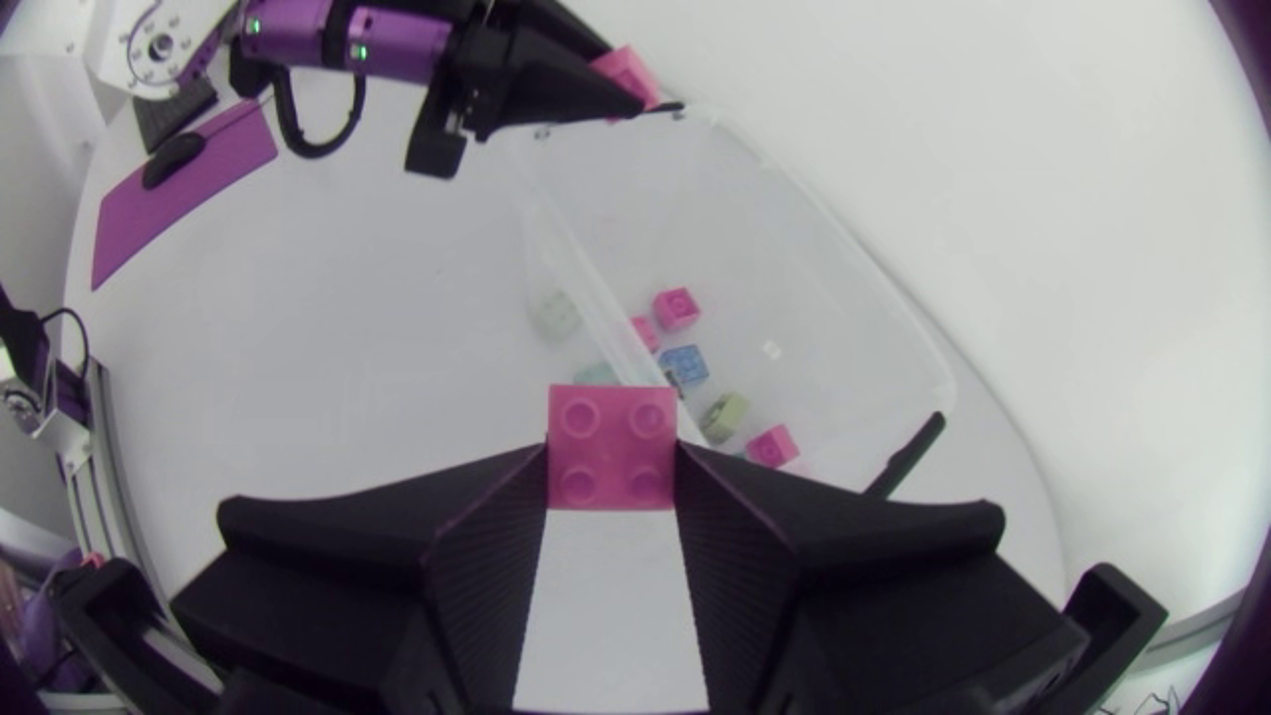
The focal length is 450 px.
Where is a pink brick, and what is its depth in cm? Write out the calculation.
Location: (610, 424)
Endpoints: (611, 388), (611, 509)
Span in the image = 509 − 388 = 121 px
True span ≈ 2.8 cm
Depth = focal length × true span / span in the image = 450 × 2.8 / 121 = 10.4 cm
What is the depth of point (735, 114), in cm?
60.7
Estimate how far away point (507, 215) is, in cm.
44.9
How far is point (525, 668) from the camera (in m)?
0.248
